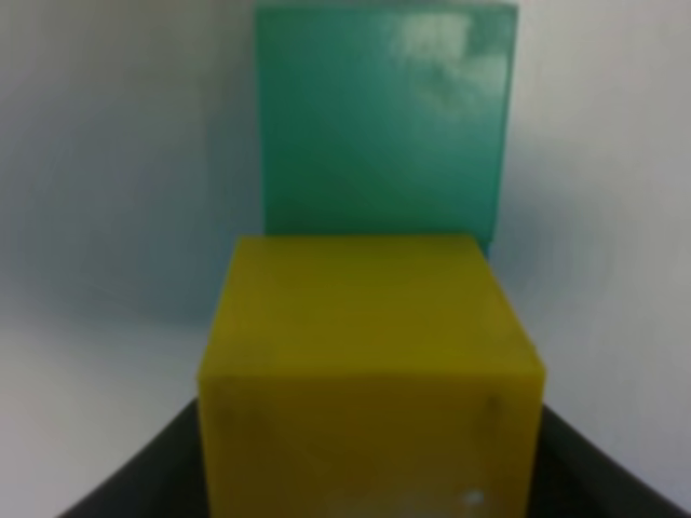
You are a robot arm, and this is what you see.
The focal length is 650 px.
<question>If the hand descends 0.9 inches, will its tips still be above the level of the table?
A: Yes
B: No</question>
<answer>A</answer>
